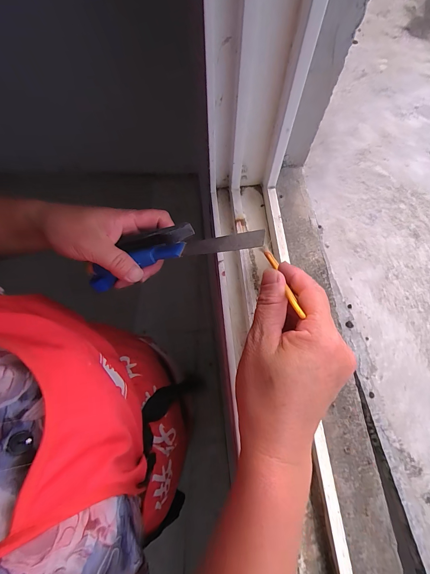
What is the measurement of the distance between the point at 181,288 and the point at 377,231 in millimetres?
1901

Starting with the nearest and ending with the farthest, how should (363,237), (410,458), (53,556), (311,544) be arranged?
(53,556) < (311,544) < (410,458) < (363,237)

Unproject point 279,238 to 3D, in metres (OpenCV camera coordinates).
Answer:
(0.074, -0.056, 0.329)

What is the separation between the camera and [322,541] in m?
0.253

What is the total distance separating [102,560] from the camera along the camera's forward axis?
172mm

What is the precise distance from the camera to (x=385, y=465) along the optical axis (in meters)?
1.858

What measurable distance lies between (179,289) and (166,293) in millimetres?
54

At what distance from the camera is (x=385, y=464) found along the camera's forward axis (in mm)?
1854

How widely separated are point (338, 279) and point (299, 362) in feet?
7.522

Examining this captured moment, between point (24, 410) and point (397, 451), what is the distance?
7.542 feet

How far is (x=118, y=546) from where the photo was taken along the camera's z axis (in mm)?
186

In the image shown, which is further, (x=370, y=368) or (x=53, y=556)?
(x=370, y=368)

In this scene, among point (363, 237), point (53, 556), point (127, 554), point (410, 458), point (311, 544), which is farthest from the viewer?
point (363, 237)

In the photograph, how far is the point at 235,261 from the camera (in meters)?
0.337

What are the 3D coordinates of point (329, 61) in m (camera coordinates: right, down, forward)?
(0.105, -0.207, 0.263)

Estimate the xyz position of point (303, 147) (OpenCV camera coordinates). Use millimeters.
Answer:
(113, -177, 364)

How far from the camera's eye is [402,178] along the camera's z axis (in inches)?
93.52

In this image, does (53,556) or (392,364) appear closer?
(53,556)

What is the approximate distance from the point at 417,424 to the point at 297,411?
7.506 feet

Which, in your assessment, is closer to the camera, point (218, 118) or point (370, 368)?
point (218, 118)

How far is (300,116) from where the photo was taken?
31.9 centimetres

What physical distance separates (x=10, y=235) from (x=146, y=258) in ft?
0.458

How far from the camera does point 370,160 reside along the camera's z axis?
2451mm
